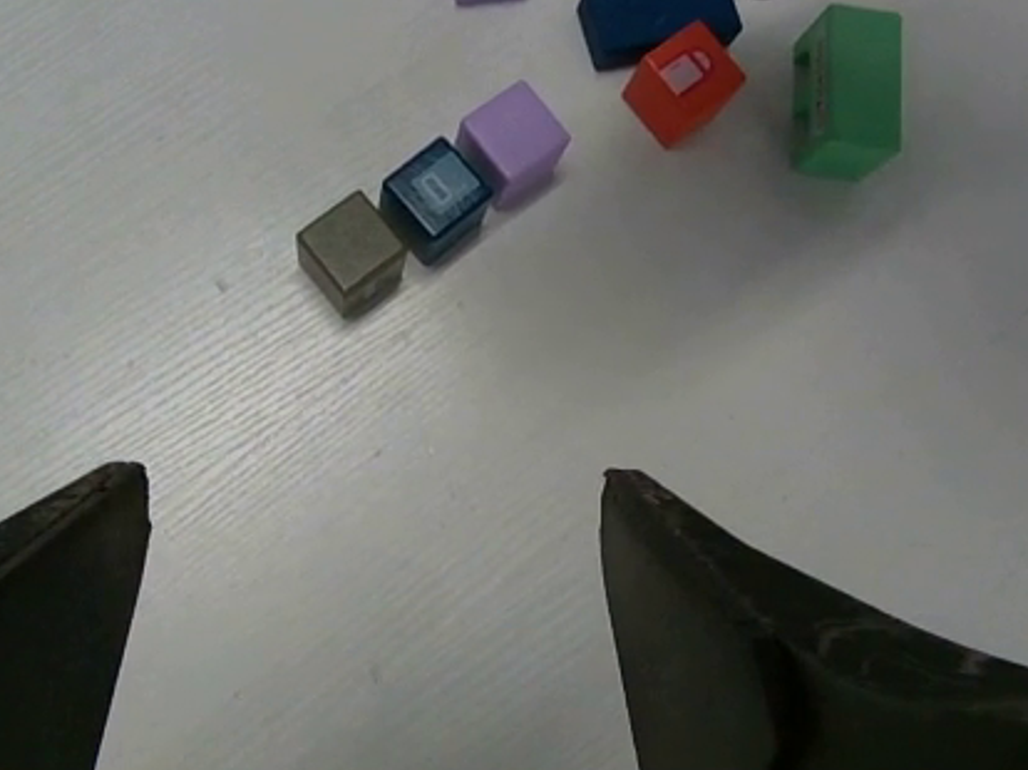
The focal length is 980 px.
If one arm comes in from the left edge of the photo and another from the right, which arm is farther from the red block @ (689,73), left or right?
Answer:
left
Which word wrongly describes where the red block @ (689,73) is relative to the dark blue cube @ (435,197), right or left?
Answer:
left
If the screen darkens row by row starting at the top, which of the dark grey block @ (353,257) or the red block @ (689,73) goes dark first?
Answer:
the red block
